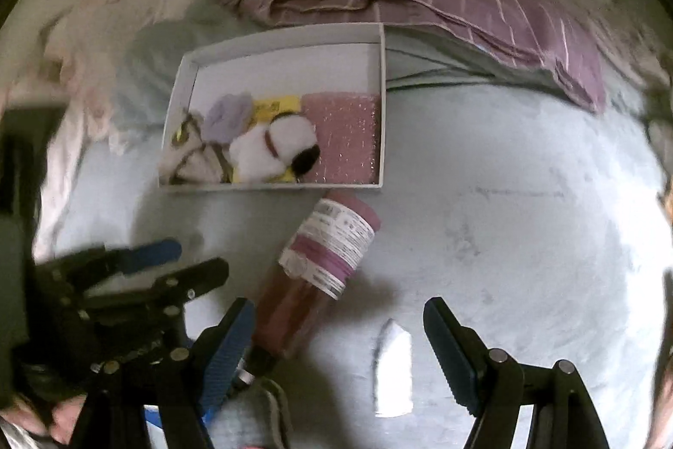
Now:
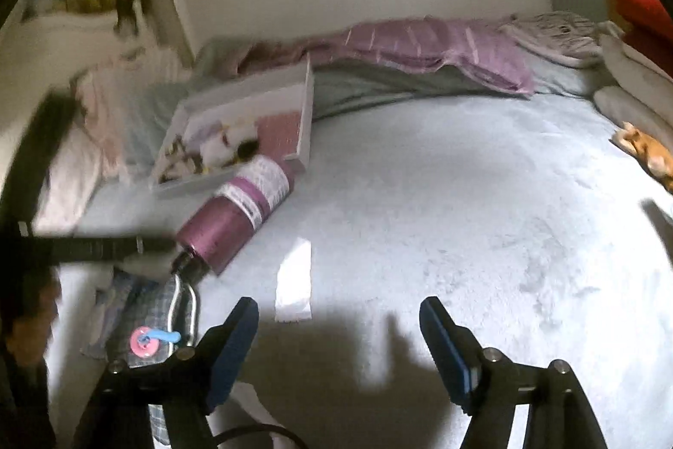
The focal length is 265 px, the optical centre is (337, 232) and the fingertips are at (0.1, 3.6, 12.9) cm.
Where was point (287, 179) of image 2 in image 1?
[373, 233]
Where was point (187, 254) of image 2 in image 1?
[264, 349]
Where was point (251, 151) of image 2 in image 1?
[309, 163]
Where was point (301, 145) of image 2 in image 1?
[382, 169]
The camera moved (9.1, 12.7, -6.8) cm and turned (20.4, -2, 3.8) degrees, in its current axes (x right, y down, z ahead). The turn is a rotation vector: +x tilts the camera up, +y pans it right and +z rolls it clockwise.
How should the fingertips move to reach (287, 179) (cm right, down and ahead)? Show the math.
Same point in image 1: (373, 233)
Lens distortion: small
With the camera's turn undone = (373, 233) rotated by (-20.4, 2, -3.8) degrees = (389, 329)
Shift in y = 329 - 179 = 150 px
Pixels from centre = 329 - 232 = 97 px
Depth = (focal length · move down - pixels from centre · move ahead) / shift = (265 · 12.7 - 97 · (-6.8)) / 150 = (3365.5 - (-659.6)) / 150 = 4025.1 / 150 = 26.8 cm
Right of the camera ≈ -5.3 cm
Down from the camera ≈ -5.6 cm
Offset = (right, down, depth) - fingertips = (-5.3, -5.6, 26.8) - (0.1, 3.6, 12.9) = (-5.4, -9.2, 13.9) cm
Between the fingers? no
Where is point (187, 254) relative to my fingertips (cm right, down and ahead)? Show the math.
Same point in image 1: (264, 349)
Lens distortion: large, but it mostly cancels out here
With the camera's turn undone = (264, 349) rotated by (-20.4, 2, -3.8) degrees = (269, 494)
Shift in y = 494 - 254 = 240 px
Pixels from centre = 494 - 232 = 262 px
Depth = (focal length · move down - pixels from centre · move ahead) / shift = (265 · 12.7 - 262 · (-6.8)) / 240 = (3365.5 - (-1781.6)) / 240 = 5147.1 / 240 = 21.4 cm
Right of the camera ≈ -13.8 cm
Down from the camera ≈ 2.0 cm
Offset = (right, down, depth) - fingertips = (-13.8, 2.0, 21.4) - (0.1, 3.6, 12.9) = (-13.9, -1.6, 8.5) cm
Between the fingers? no
